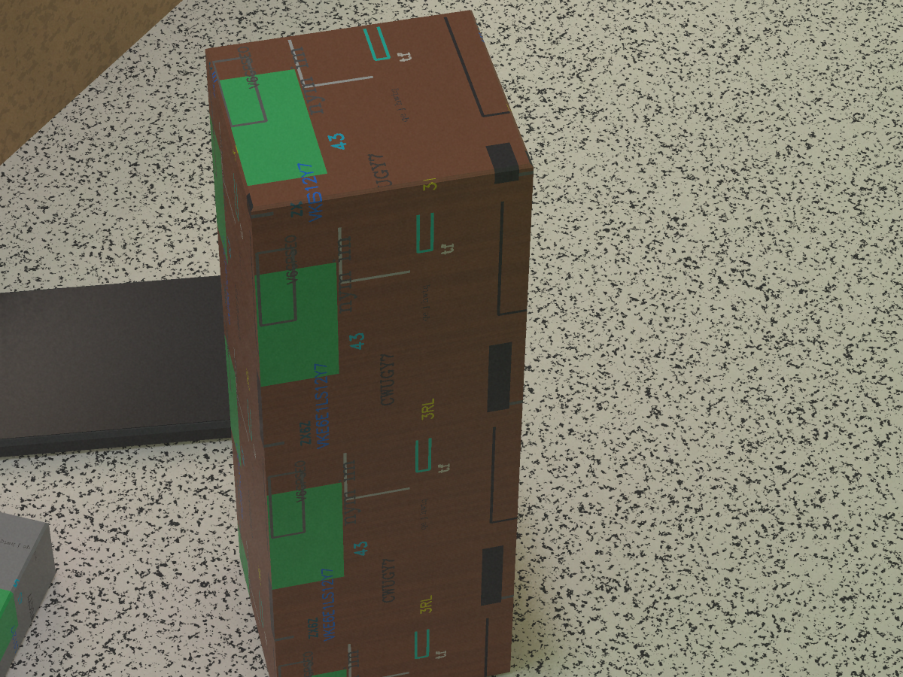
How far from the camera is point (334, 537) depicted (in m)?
0.761

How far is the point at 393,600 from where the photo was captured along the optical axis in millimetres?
788

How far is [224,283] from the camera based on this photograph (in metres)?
0.759

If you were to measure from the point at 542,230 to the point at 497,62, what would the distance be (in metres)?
0.094

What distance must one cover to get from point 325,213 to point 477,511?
132 mm

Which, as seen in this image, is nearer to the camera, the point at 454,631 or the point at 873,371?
the point at 454,631

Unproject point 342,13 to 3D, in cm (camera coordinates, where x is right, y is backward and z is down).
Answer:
(-4.2, -104.8, -12.6)

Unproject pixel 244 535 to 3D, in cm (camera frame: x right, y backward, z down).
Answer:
(-6.4, -82.9, 6.0)

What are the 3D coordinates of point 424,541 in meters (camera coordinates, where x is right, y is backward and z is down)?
(-0.008, -0.772, 0.058)

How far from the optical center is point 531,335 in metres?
0.928

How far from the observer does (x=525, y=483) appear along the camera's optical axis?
881 millimetres

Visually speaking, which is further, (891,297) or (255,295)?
(891,297)

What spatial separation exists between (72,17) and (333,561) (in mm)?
303

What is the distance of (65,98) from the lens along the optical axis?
3.299 feet

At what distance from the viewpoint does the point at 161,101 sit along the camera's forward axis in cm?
101.0

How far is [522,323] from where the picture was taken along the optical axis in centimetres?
71.7

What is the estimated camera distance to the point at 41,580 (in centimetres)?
83.8

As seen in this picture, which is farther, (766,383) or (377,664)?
(766,383)

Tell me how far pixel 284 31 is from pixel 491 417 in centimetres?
33.9

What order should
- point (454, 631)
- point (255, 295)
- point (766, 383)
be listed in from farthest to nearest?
1. point (766, 383)
2. point (454, 631)
3. point (255, 295)

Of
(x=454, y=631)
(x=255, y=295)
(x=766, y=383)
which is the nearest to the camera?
(x=255, y=295)

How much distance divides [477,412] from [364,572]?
2.68 inches

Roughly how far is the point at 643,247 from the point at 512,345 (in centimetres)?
24.5
